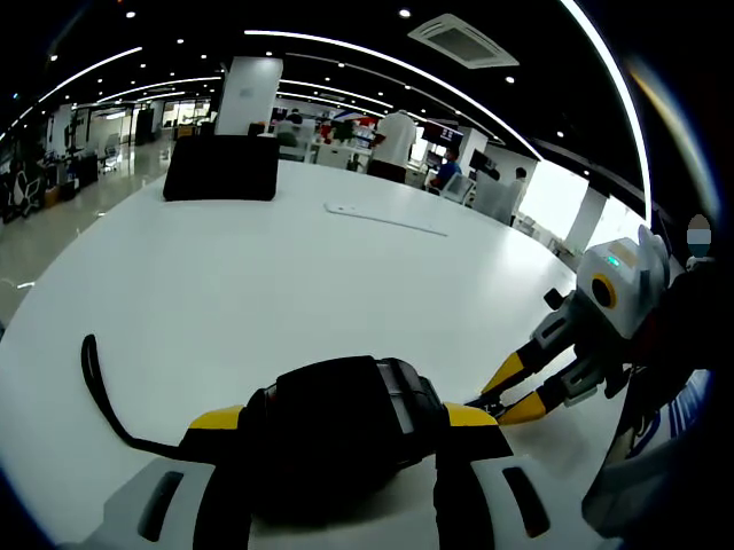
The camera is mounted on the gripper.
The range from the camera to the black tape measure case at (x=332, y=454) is 2.4 in.
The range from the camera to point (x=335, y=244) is 12.9 in.
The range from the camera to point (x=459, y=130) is 213.0 in.
